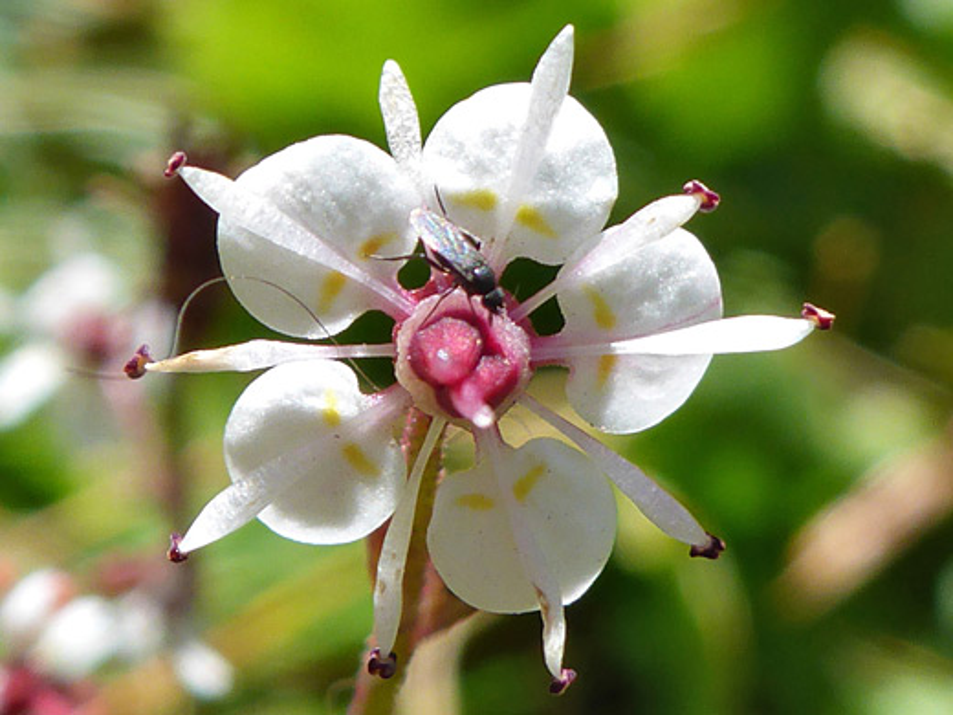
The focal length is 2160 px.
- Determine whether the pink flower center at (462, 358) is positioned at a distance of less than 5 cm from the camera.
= Yes
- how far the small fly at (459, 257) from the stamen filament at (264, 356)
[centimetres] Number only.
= 0.4
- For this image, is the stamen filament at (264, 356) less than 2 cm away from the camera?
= No
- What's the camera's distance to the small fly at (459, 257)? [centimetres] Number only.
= 3.5
